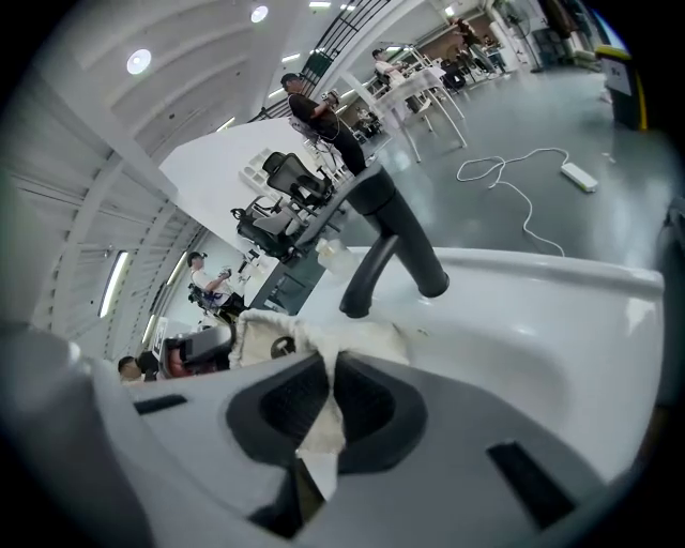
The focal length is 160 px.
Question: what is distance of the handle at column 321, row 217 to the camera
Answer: About 0.117 metres.

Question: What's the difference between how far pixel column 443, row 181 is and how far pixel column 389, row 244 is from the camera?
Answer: By about 0.832 metres.

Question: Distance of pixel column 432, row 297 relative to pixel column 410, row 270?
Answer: Approximately 0.064 metres.

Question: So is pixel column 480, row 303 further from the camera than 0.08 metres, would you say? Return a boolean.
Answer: True

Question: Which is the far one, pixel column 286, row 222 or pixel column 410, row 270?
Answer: It would be pixel column 286, row 222.

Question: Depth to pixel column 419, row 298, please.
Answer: Somewhere near 0.218 metres.

